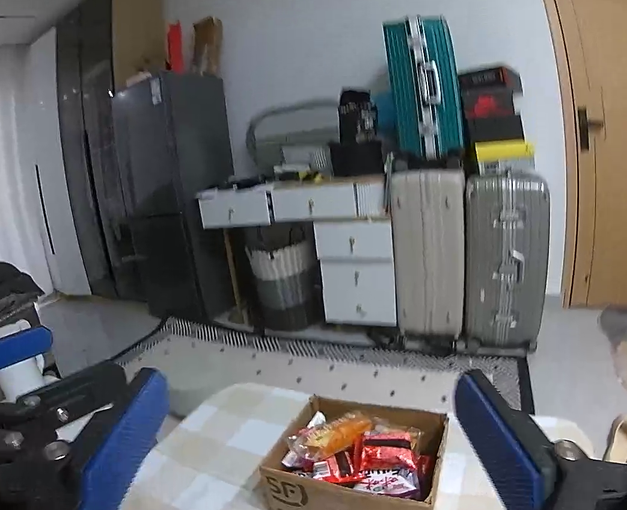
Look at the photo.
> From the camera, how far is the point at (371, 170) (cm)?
roughly 168.5 cm
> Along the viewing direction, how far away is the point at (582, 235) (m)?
roughly 1.725 m
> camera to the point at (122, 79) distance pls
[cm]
roughly 218.4 cm
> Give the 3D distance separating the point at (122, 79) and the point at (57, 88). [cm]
roughly 94.9 cm
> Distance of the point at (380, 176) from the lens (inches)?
roughly 65.3 in
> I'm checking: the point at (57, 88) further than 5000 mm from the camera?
no
